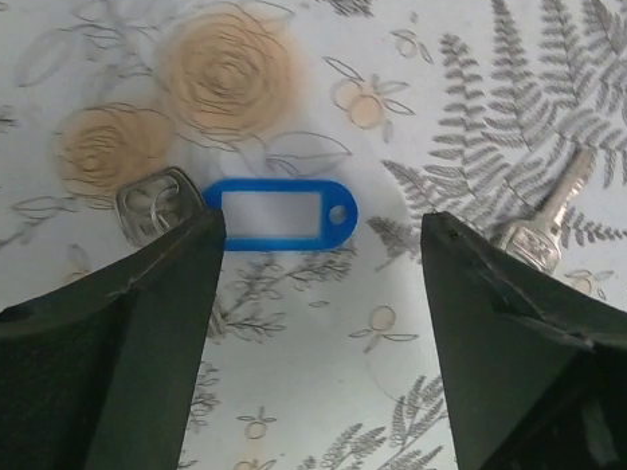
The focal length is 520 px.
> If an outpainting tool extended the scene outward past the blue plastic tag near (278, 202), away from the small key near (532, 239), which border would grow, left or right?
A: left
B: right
A
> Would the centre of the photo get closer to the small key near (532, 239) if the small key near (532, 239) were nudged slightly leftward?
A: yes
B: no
A
